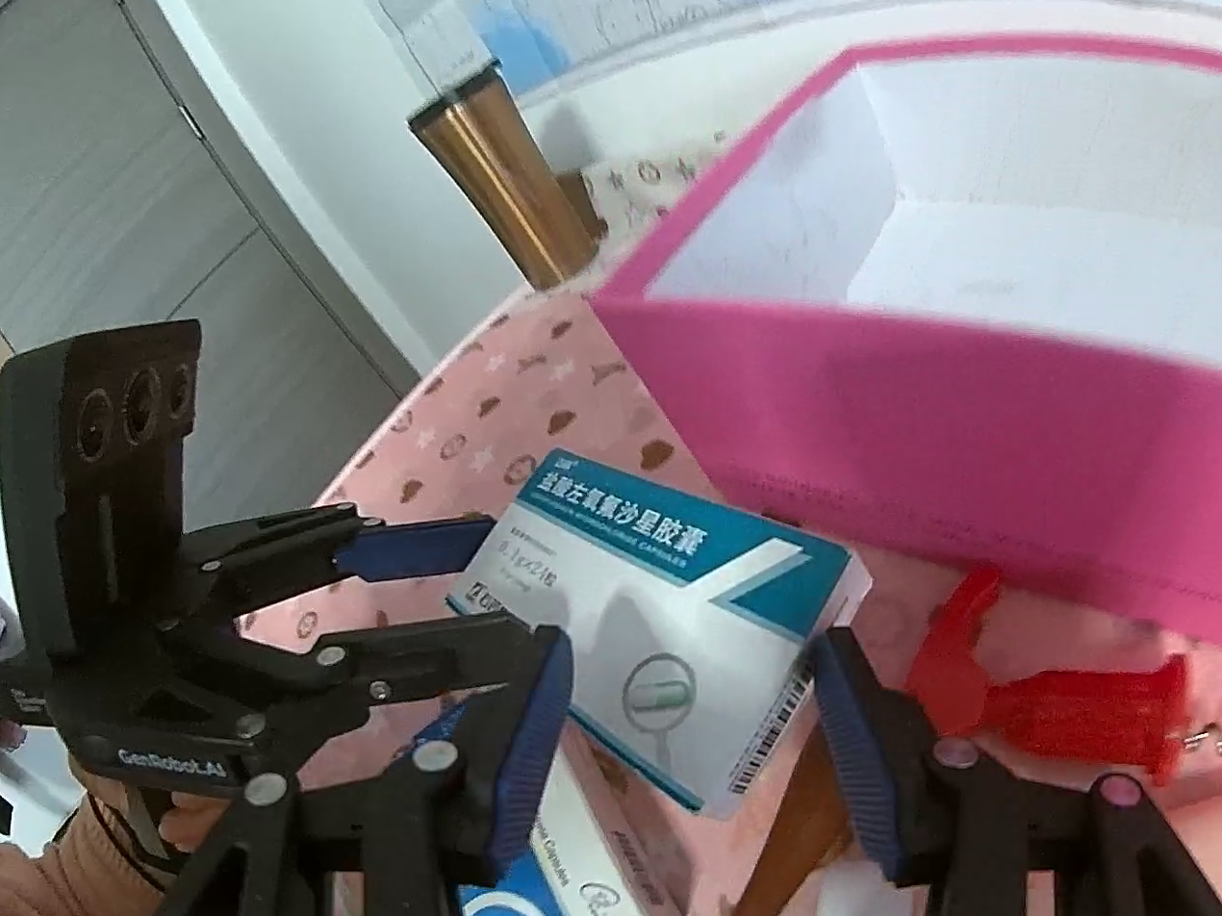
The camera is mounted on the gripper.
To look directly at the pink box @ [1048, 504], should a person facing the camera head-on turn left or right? Left
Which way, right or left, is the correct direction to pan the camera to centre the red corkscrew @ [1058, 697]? Right
